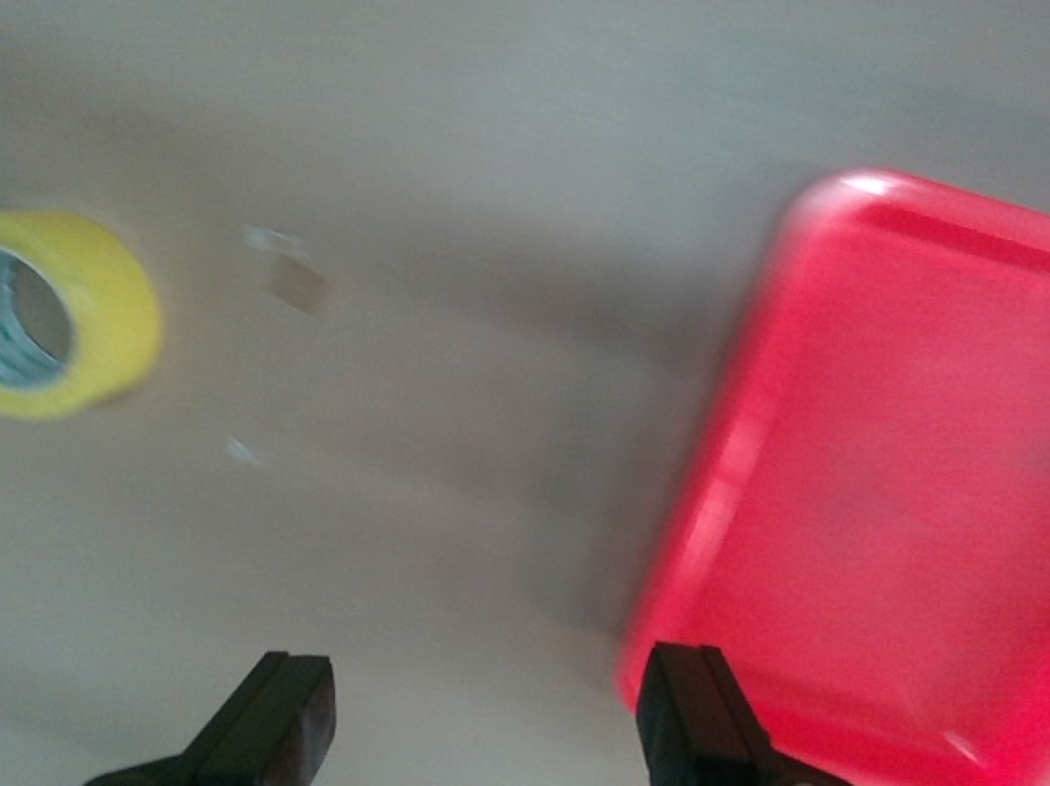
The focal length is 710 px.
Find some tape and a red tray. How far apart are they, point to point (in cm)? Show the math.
Tape: at (0, 368), depth ≈ 39.2 cm
Red tray: at (890, 544), depth ≈ 40.0 cm
Difference in the image plane ≈ 51.3 cm
Depth difference = 40.0 - 39.2 = 0.8 cm
Total distance = √(difference in the image plane² + depth difference²) = √(51.3² + 0.8²) = 51.3 cm
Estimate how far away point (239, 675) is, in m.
0.496
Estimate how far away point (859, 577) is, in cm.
40.9
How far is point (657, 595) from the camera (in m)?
0.404
